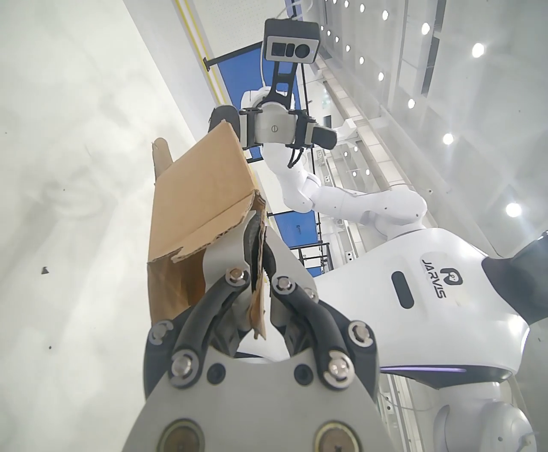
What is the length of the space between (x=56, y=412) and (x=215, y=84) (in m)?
3.212

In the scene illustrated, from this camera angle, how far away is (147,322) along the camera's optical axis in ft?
1.139

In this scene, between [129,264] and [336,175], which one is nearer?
[129,264]

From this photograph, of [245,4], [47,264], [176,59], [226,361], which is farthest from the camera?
[245,4]

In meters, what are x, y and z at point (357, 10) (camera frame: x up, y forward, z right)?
(5.828, 4.932, 2.534)

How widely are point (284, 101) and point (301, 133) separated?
94 millimetres

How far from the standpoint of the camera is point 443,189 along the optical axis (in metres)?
4.012

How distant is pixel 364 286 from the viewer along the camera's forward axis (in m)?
0.419

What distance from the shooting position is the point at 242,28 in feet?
7.041

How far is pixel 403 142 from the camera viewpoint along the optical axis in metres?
4.750

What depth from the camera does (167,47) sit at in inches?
66.33

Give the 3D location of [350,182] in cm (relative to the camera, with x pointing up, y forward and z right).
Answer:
(137.8, 585.5, 255.5)

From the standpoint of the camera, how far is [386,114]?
5.025m

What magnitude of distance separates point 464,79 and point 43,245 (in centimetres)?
526.7

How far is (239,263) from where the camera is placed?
3.83 inches

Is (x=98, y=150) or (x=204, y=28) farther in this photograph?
(x=204, y=28)

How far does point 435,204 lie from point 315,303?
568.1 centimetres

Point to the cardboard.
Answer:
[201,197]
